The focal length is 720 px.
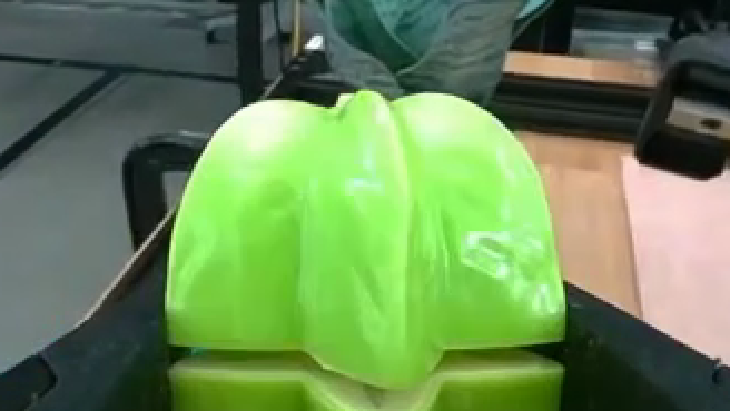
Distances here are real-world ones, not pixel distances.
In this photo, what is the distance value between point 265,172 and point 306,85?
52.4 cm

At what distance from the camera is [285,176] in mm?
87

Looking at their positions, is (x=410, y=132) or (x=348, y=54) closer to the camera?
(x=410, y=132)

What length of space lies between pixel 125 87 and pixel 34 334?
1.325 m

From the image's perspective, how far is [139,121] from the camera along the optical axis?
7.864 feet

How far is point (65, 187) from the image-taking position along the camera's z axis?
202.9 centimetres

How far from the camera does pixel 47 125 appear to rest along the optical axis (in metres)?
2.349

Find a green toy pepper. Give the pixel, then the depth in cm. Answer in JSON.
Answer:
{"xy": [361, 292], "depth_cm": 8.2}

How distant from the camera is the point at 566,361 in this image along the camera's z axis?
0.294 ft

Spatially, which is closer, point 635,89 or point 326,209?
point 326,209

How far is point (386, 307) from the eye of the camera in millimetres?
81

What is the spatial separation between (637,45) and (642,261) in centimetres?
37.6

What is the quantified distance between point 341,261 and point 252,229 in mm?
12

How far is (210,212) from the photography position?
8.7 centimetres

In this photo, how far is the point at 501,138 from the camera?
9.4 cm

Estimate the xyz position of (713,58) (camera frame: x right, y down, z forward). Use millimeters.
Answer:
(119, -51, 258)

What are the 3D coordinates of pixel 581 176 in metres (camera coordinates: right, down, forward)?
(0.149, -0.021, 0.521)

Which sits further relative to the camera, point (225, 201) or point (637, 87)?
point (637, 87)
